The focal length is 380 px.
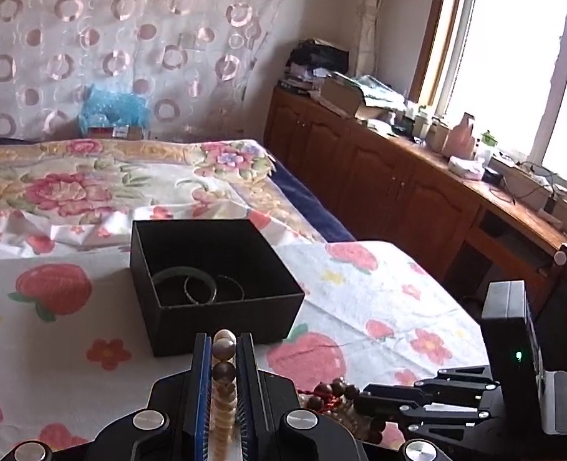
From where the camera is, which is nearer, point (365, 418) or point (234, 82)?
point (365, 418)

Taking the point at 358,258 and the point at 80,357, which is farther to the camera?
the point at 358,258

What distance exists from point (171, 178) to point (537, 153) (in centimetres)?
162.6

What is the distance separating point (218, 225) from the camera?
39.6cm

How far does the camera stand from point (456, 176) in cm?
142.1

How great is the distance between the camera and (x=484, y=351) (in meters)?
0.420

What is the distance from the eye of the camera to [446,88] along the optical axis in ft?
6.438

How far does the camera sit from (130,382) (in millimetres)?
257

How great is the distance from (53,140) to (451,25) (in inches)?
90.80

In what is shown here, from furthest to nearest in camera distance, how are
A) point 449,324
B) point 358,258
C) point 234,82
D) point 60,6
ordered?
point 234,82, point 60,6, point 358,258, point 449,324

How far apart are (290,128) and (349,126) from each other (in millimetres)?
493

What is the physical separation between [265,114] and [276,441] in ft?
8.061

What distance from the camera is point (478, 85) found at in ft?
5.942

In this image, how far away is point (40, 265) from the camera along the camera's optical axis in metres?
0.332

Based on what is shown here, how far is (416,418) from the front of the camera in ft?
0.790

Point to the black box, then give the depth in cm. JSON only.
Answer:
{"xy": [218, 274], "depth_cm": 39.1}

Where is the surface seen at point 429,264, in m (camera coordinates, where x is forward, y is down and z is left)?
(1.507, 0.134, -0.608)

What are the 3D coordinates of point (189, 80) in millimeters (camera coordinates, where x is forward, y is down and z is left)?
(2024, -863, 508)
